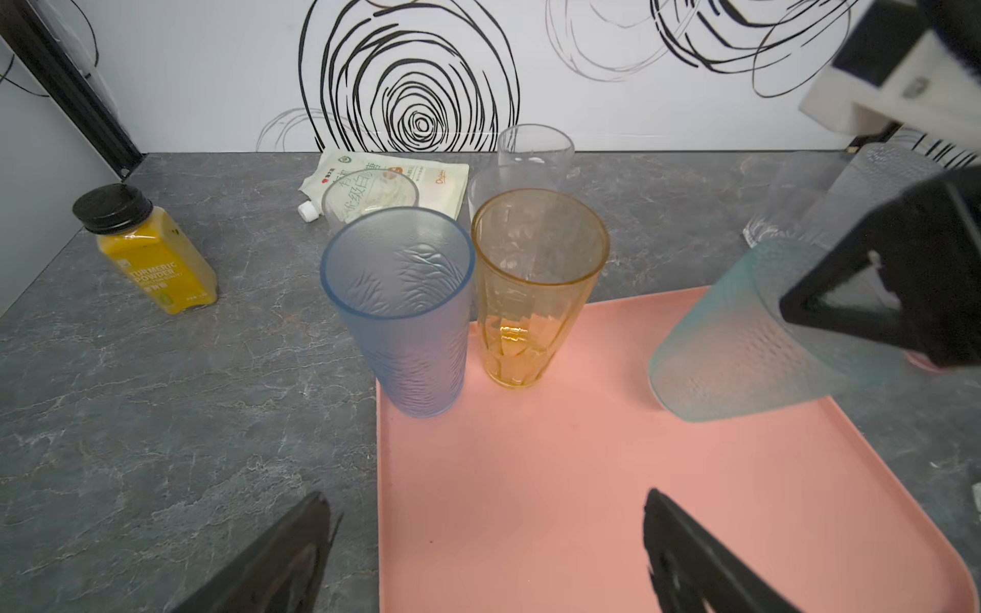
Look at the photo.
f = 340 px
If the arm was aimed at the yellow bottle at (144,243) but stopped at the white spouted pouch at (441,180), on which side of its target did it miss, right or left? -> right
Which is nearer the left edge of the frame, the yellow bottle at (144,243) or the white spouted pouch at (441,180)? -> the yellow bottle
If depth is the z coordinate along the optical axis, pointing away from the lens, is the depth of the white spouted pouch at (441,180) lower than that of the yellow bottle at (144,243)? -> no
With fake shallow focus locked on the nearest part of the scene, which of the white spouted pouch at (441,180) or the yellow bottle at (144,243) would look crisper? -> the yellow bottle
